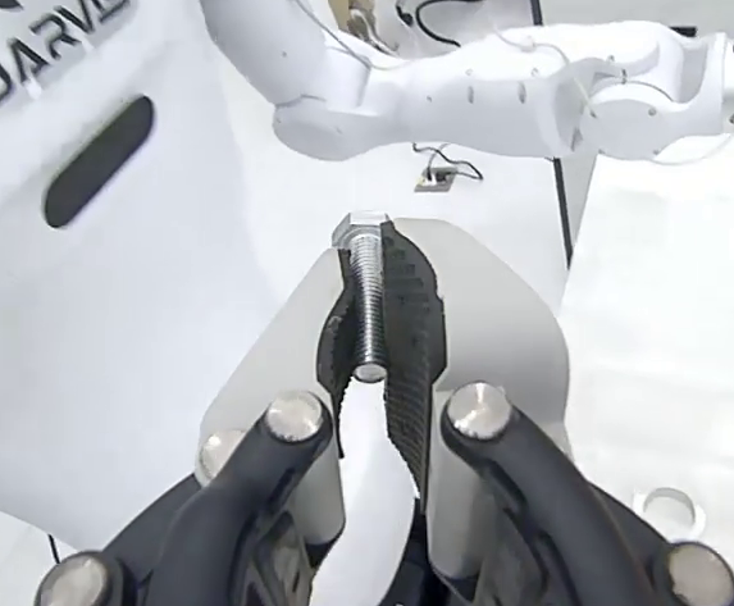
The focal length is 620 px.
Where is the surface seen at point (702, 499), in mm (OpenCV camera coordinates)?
(242, 146, 434)

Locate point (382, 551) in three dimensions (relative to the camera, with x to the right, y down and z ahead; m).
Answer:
(0.008, 0.205, 0.517)

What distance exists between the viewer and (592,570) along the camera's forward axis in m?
0.067

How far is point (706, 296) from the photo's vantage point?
0.538 m

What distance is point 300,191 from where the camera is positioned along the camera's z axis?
2134mm

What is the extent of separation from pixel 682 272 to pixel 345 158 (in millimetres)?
356

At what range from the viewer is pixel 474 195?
1805mm

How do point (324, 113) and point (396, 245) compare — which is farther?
point (324, 113)

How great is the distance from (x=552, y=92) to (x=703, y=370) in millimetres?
265

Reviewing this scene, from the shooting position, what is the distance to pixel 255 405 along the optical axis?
9.5cm

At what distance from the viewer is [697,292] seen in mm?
542

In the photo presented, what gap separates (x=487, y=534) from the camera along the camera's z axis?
8.7cm

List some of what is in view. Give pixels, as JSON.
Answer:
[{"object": "bolt", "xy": [365, 304]}]

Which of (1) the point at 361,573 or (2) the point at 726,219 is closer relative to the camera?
(1) the point at 361,573

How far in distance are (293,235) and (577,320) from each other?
1.484m

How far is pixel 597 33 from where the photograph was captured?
1.513ft

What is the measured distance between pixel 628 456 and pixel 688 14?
683 millimetres
